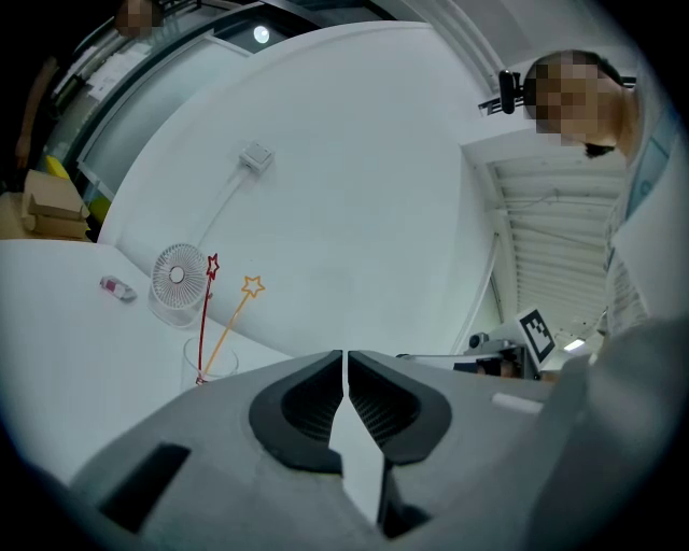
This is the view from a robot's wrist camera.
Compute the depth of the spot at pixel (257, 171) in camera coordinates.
436 mm
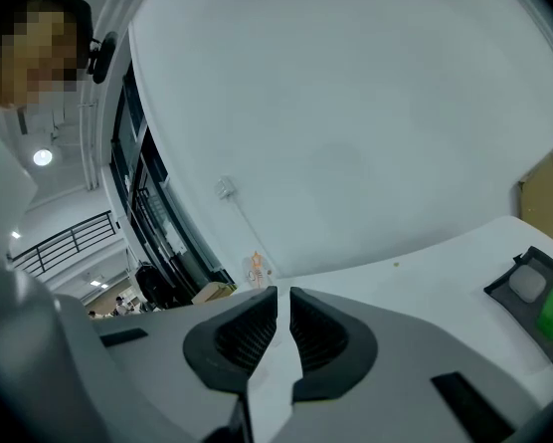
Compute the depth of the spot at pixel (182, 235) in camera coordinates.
1691 mm
